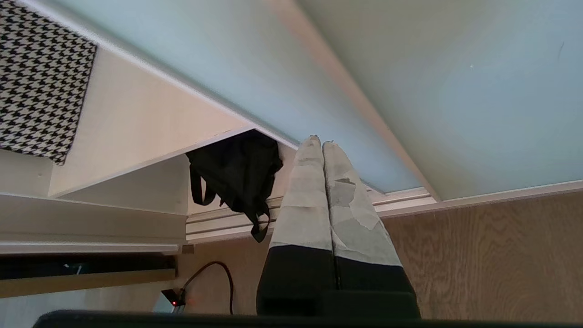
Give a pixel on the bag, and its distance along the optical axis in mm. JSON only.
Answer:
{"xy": [235, 170], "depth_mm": 952}

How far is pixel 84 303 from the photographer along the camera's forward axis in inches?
58.66

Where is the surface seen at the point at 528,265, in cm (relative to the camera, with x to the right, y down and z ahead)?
(54.6, 23.3, 67.5)

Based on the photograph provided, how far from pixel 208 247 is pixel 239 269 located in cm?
17.8

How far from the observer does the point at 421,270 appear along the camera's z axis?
0.781 meters

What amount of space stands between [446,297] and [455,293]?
0.024m

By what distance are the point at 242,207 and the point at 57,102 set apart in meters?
0.575

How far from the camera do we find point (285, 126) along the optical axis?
0.344m

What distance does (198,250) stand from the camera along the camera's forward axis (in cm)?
118.8

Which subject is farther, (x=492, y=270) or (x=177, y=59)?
(x=492, y=270)

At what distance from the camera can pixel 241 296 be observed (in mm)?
1035

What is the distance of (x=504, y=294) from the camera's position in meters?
0.684

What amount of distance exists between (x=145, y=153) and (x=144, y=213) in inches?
20.63

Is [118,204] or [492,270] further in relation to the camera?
[118,204]

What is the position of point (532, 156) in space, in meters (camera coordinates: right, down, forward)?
(0.360, -0.014, 0.437)

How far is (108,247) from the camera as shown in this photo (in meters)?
0.915

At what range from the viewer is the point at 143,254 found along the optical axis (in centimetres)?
116.4
